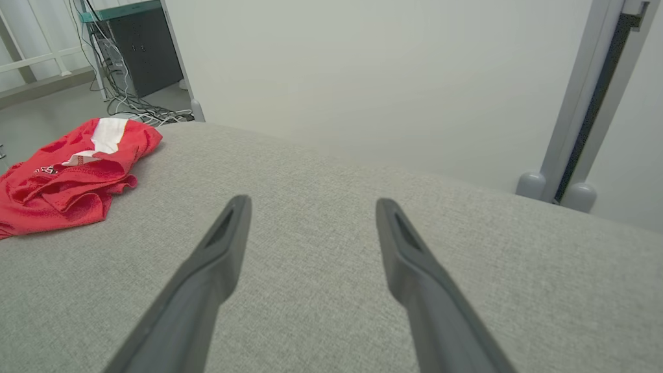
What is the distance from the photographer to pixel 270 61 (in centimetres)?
77.3

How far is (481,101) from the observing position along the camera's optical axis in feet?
1.775

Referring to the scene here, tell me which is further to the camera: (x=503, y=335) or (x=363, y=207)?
(x=363, y=207)

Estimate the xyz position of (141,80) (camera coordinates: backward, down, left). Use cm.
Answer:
(-196.1, -68.3, 121.7)

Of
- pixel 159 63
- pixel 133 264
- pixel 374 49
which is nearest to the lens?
pixel 133 264

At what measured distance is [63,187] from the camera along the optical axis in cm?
31.4

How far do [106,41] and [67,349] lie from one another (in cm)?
209.6

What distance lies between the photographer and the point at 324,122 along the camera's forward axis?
0.770m

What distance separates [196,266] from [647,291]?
0.911 feet

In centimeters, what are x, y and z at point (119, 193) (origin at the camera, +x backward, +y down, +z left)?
(-34.1, 0.8, 23.7)

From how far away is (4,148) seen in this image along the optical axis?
1601 millimetres

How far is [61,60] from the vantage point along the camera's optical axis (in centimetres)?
222.7

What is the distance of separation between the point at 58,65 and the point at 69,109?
51.8 centimetres

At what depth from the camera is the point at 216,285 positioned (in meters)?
0.076

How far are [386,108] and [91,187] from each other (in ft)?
1.701

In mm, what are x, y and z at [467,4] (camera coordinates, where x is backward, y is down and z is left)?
(-485, -277, -205)

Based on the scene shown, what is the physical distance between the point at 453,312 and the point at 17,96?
3123mm

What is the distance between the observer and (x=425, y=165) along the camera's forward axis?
661 millimetres

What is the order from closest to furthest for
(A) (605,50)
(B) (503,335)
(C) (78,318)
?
(B) (503,335), (C) (78,318), (A) (605,50)

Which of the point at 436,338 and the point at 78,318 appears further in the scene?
the point at 78,318

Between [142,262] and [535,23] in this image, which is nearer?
[142,262]

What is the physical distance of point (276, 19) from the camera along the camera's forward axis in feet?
2.295

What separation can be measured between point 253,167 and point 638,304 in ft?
1.155
